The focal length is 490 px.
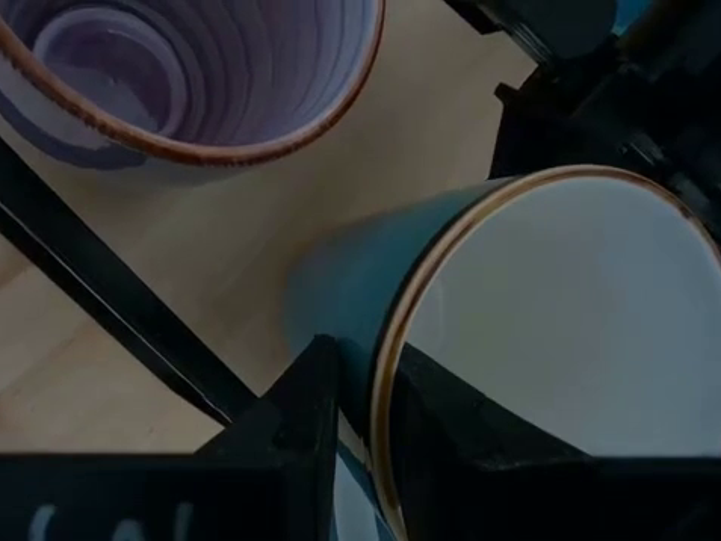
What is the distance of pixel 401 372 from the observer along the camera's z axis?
87 mm

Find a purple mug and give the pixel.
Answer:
(165, 74)

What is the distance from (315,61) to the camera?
0.402 feet

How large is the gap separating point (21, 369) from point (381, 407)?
0.934 feet

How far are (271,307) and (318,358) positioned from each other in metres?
0.293

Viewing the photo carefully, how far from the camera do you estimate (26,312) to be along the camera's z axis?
0.915 feet

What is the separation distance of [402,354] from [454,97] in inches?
10.06

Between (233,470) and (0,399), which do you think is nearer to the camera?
(233,470)

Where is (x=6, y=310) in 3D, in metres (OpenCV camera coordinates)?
(-0.211, 0.024, 0.273)

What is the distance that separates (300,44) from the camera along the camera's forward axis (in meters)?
0.128

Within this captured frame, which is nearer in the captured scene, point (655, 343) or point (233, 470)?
point (233, 470)

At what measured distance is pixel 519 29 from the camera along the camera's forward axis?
0.516 ft

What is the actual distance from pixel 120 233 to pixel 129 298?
0.174m

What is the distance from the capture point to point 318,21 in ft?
0.407

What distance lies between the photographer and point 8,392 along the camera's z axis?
27.4 cm

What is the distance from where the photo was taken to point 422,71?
0.297 m

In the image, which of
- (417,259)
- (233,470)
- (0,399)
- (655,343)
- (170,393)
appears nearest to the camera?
(233,470)

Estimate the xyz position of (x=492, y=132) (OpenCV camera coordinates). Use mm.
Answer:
(84, -89, 323)
